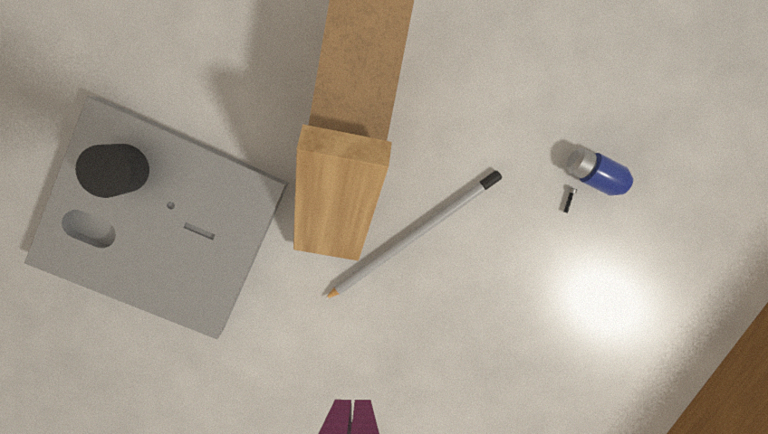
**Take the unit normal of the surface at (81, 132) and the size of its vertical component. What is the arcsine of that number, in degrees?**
90

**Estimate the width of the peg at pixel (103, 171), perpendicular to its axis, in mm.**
31

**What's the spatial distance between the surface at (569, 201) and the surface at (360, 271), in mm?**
153

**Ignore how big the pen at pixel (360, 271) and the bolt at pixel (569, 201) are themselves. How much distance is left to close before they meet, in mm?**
49

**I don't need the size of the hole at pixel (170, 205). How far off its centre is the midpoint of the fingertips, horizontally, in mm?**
121

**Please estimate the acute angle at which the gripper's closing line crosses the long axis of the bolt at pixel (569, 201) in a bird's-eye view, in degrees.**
76

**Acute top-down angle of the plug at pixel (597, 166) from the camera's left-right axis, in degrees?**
25

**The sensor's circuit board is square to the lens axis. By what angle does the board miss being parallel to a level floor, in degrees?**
10

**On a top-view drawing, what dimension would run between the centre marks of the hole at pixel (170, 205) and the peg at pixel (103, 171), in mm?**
36

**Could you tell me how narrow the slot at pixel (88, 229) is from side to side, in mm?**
19

